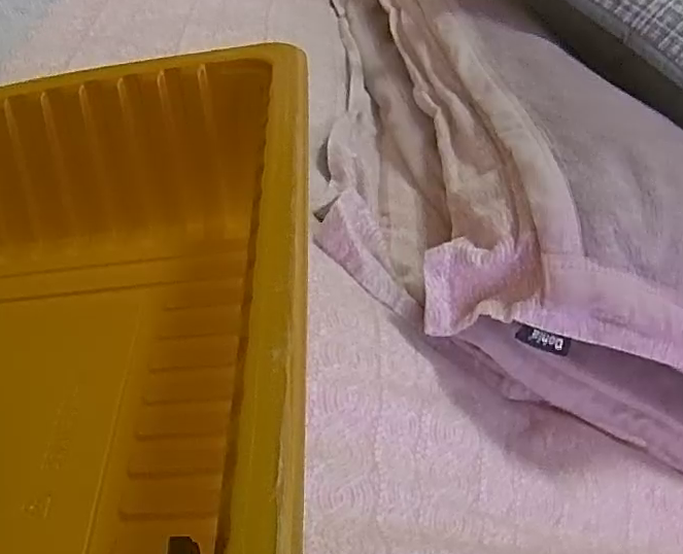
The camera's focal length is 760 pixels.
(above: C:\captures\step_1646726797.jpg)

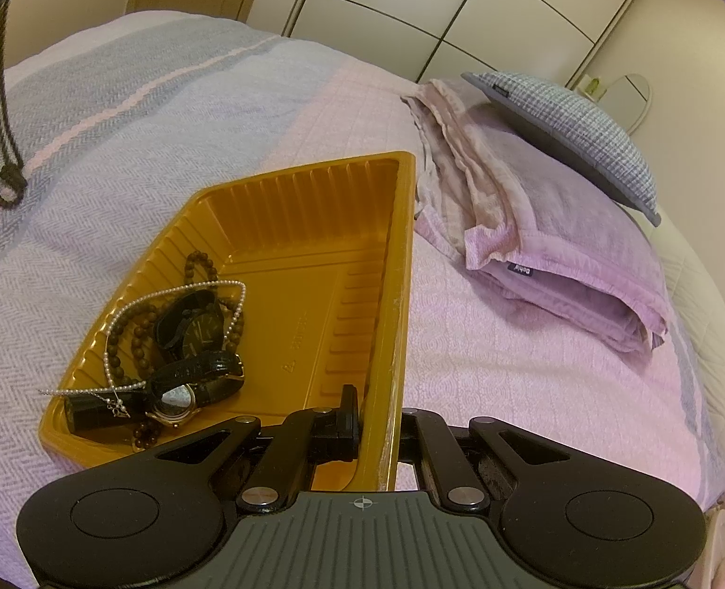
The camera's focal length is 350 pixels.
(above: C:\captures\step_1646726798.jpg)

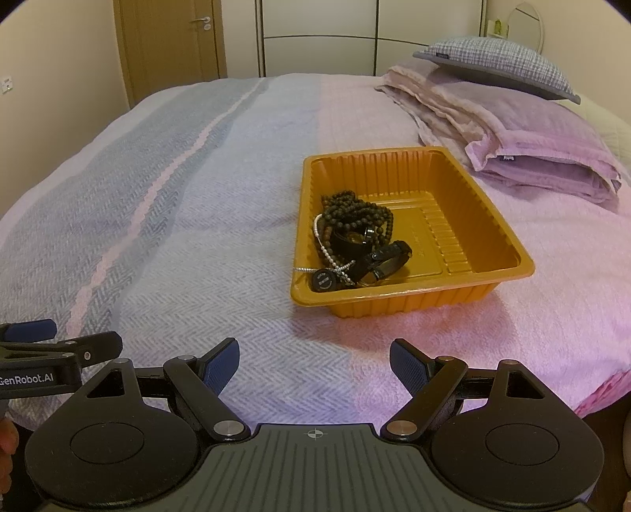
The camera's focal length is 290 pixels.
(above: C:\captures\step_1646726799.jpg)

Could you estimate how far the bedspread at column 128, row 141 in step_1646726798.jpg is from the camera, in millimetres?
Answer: 341
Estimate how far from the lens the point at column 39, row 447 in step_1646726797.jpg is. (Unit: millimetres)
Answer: 208
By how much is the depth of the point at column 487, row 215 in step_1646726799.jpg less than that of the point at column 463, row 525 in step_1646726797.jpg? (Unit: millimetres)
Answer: 117
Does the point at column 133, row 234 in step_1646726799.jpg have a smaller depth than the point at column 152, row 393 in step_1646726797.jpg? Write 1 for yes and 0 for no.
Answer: 0
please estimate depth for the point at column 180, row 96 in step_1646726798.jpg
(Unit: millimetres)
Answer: 454
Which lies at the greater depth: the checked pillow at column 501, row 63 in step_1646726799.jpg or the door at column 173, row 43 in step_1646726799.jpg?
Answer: door
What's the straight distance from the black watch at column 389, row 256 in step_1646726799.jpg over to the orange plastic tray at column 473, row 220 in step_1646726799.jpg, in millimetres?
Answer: 115
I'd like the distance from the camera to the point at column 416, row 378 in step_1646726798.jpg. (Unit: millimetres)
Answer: 311
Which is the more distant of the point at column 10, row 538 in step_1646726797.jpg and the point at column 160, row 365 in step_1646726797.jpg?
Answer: point at column 160, row 365 in step_1646726797.jpg
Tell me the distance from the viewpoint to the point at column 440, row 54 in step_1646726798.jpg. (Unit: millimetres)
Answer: 1714
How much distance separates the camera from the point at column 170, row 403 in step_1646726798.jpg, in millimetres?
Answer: 167
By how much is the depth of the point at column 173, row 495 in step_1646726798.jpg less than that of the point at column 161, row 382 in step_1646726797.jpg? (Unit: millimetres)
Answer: 173
